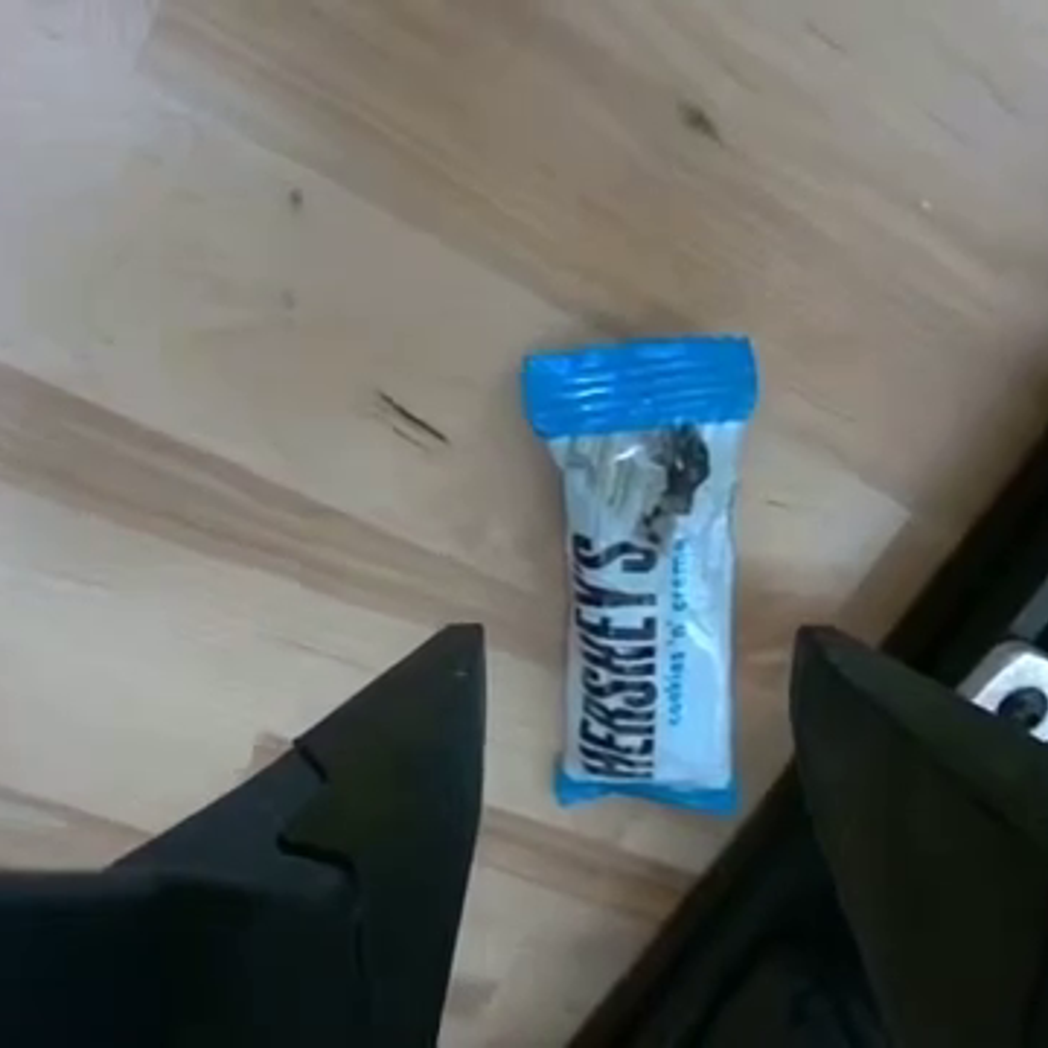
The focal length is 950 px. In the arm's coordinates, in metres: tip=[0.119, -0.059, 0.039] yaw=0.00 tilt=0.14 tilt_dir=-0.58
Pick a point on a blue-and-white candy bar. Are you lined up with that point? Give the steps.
Blue-and-white candy bar: at (650, 569)
Spot straight below the gripper: (617, 538)
Gap right in the image: about 0.005 m
Gap up in the image: about -0.005 m
Image right, in the arm's axes = (cos(yaw), sin(yaw)) = (cos(0.00), sin(0.00)) = (1.000, 0.000)
Image up, in the arm's axes = (-sin(yaw), cos(yaw)) = (0.000, 1.000)
Move = gap right * image right + gap up * image up = 0.005 * (1.000, 0.000) + (-0.005) * (0.000, 1.000) = (0.005, -0.005) m
Target = tip + move = (0.119, -0.059) + (0.005, -0.005) = (0.124, -0.064) m
Distance to move = sqrt(0.005^2 + (-0.005)^2) = 0.007 m
Lined up (within 0.02 m)? 0.007 < 0.02, so yes
